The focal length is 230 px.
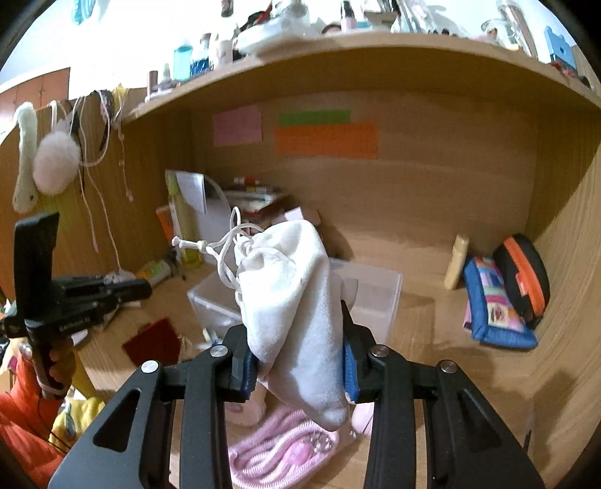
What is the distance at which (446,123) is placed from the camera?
0.929 ft

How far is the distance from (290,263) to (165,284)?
1.499 feet

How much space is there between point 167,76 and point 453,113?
0.51m

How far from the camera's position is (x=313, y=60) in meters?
0.18

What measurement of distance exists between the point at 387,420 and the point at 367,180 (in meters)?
0.41

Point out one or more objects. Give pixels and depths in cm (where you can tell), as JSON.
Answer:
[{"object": "desk", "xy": [432, 339], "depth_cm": 27.6}, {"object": "blue patchwork case", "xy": [496, 305]}, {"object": "black-and-orange case", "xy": [522, 278]}, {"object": "clear plastic bin", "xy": [376, 297]}, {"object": "white drawstring pouch", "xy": [297, 301], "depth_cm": 8.2}, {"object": "pink coiled cord", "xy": [271, 451]}]

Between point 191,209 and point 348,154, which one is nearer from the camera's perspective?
point 348,154

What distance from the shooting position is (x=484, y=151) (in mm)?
267

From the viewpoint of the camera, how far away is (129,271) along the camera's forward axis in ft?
1.43

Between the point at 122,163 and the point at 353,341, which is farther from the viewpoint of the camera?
the point at 122,163

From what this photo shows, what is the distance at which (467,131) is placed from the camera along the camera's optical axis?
268 mm

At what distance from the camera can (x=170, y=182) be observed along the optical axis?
409 millimetres

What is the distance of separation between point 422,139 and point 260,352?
1.306 ft

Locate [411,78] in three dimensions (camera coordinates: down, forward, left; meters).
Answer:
(-0.228, 0.216, -0.152)

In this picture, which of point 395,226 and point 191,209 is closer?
point 395,226

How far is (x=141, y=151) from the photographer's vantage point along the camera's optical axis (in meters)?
0.41

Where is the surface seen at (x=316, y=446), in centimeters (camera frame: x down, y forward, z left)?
(18.1, 15.8, -1.8)

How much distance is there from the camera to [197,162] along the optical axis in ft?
1.84
